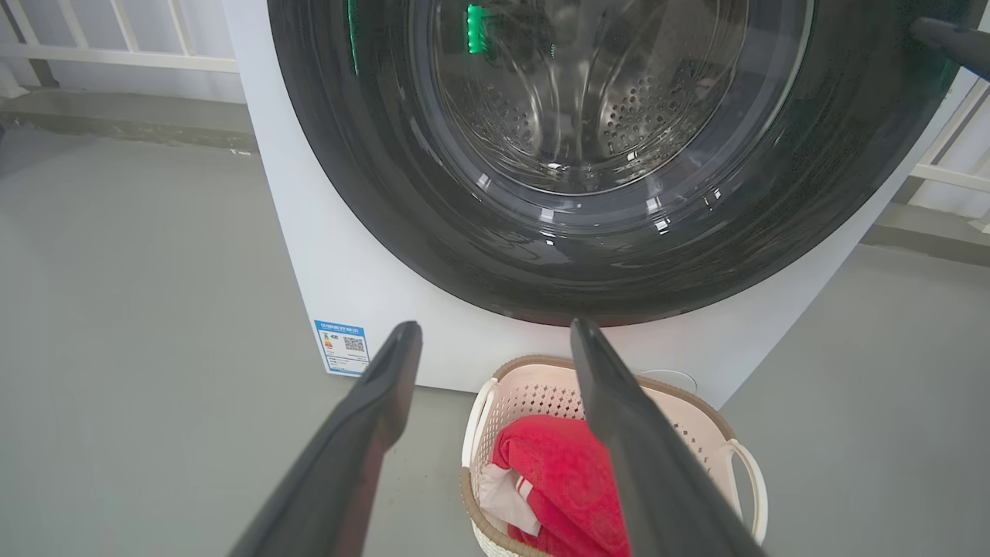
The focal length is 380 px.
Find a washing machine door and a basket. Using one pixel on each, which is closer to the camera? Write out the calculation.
Washing machine door: at (387, 193), depth ≈ 34.1 cm
Basket: at (712, 422), depth ≈ 42.7 cm
Depths: 34.1 < 42.7
Closer to the camera: washing machine door
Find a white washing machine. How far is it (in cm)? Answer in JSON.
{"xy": [371, 295], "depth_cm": 46.2}
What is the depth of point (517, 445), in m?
0.414
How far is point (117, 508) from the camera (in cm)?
40.4
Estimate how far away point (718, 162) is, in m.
0.334
